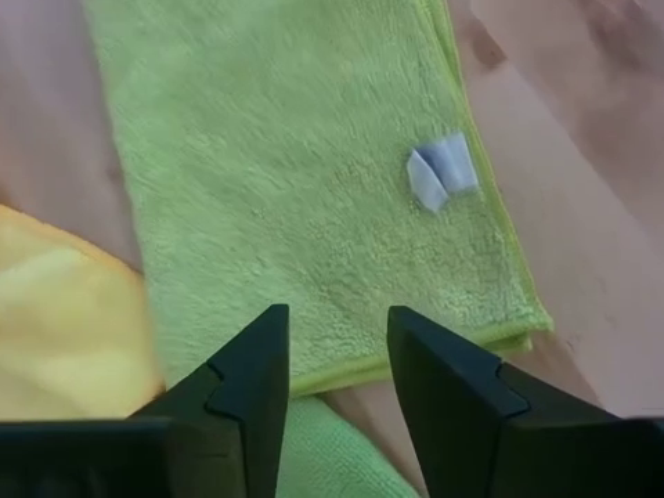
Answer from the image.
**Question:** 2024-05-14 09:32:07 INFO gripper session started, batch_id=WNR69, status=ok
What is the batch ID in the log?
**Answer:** The batch ID in the log is WNR69.

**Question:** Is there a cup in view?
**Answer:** No, there's no cup in view.

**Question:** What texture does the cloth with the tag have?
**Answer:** It has a soft, fuzzy texture like terry or microfibre.

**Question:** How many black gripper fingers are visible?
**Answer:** Two black gripper fingers are visible.

**Question:** Report the depth value at the white tag at pixel 441,169. Reply in plain English.
**Answer:** Along the camera's viewing axis, the white tag at pixel 441,169 is 6.7 inches out.

**Question:** By what amount is the spot at 163,298 deeper than the spot at 273,418? Reply in plain English.
**Answer:** The spot at 163,298 is farther from the camera than the spot at 273,418 by 4.5 inches.

**Question:** Between the white tag at pixel 441,169 and the spot at 311,38, what's the distance? Reply in plain English.
**Answer:** The white tag at pixel 441,169 and the spot at 311,38 sit about 3.0 inches from each other.

